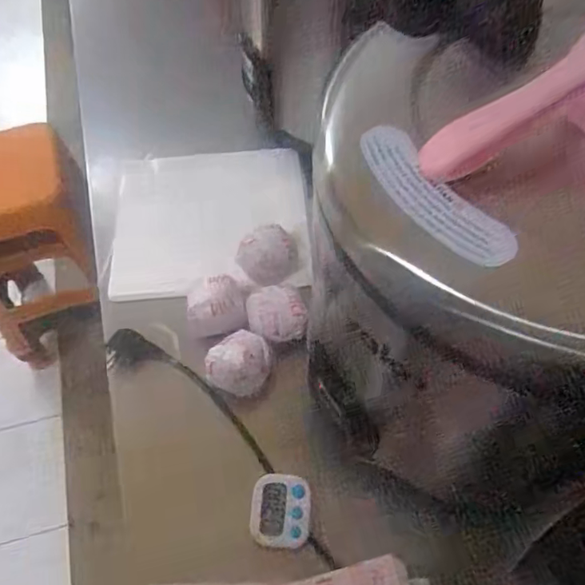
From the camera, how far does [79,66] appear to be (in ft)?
3.991

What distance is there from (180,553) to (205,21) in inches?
33.74

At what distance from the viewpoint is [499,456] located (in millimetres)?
525

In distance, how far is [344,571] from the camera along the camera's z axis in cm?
51.9

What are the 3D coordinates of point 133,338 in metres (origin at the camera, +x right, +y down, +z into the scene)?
(-0.197, 0.057, 0.668)

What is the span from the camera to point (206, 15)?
93.0 centimetres

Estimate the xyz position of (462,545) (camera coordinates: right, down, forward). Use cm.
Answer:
(16.4, 24.4, 52.2)

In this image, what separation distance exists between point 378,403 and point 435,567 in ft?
0.536

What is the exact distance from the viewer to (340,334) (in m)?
0.552

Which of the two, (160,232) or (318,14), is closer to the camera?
(318,14)

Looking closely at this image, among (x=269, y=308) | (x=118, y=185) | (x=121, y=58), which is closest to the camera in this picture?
(x=269, y=308)

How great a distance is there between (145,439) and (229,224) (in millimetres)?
372

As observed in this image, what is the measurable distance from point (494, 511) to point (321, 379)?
20.8 cm

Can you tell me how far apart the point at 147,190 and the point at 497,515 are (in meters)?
0.675

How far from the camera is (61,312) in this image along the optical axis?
147.5 cm

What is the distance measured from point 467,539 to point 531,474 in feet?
0.290

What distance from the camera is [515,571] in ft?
1.634

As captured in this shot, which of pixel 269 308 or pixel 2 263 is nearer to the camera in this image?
pixel 269 308

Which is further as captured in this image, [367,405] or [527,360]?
[367,405]

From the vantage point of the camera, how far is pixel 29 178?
126.7 centimetres

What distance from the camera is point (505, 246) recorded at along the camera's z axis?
299 mm

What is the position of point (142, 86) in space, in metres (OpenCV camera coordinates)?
(-0.342, -0.470, 1.235)

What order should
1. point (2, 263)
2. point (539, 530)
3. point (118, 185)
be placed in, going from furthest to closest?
point (2, 263), point (118, 185), point (539, 530)
